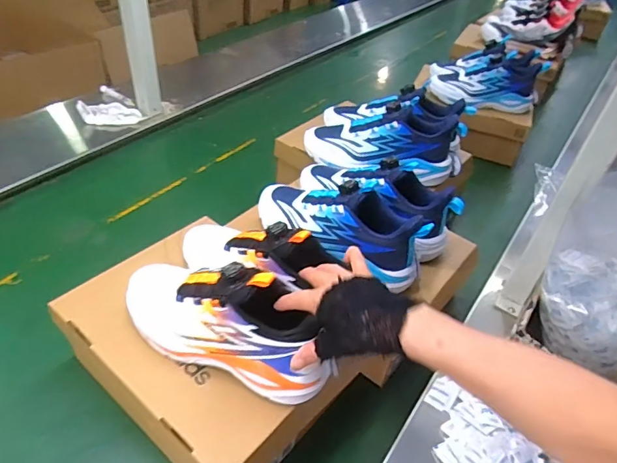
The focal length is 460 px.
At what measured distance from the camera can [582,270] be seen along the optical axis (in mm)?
621

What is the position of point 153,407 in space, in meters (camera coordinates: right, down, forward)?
(-0.161, 0.183, 0.478)

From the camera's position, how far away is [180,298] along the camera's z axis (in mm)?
504

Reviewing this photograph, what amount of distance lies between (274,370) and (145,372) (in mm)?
150

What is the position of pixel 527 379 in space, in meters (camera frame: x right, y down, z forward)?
(0.157, 0.105, 0.327)

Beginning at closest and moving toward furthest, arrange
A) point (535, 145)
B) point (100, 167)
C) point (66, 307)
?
1. point (66, 307)
2. point (100, 167)
3. point (535, 145)

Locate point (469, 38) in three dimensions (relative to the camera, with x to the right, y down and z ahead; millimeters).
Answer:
(520, -623, 1479)

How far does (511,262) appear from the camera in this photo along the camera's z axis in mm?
805

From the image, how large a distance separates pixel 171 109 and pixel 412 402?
889mm

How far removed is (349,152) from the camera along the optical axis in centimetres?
81.6

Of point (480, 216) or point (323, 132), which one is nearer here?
point (323, 132)

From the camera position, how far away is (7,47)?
2.153 m

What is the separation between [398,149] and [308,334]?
0.459 m

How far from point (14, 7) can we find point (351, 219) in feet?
7.627

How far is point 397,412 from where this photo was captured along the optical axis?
612 millimetres

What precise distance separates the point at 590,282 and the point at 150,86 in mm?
952

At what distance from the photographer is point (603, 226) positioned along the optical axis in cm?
94.0

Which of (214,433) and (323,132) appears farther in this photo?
(323,132)

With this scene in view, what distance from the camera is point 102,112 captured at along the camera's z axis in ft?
3.477

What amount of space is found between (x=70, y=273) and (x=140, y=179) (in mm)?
297

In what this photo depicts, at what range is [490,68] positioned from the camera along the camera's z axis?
1066 millimetres

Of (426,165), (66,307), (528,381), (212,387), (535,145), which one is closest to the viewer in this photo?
(528,381)
